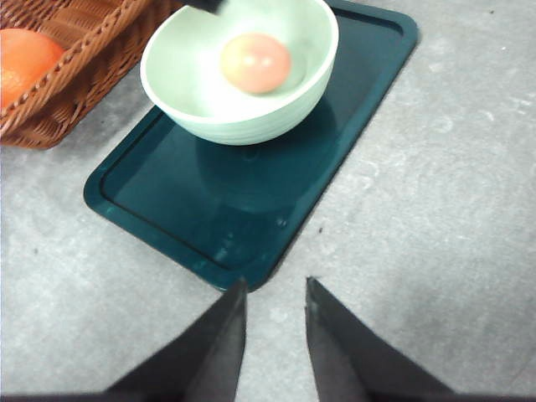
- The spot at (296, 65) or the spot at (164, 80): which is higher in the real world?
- The spot at (164, 80)
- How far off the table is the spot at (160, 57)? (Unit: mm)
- 57 mm
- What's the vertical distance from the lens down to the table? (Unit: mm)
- 227 mm
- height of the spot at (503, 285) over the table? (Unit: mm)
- 0 mm
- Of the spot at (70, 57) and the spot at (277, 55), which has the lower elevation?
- The spot at (277, 55)
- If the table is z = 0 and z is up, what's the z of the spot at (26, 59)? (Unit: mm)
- 59 mm
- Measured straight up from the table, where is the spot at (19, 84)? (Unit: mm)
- 53 mm
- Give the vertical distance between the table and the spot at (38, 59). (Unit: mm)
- 54 mm
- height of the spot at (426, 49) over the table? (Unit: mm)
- 0 mm
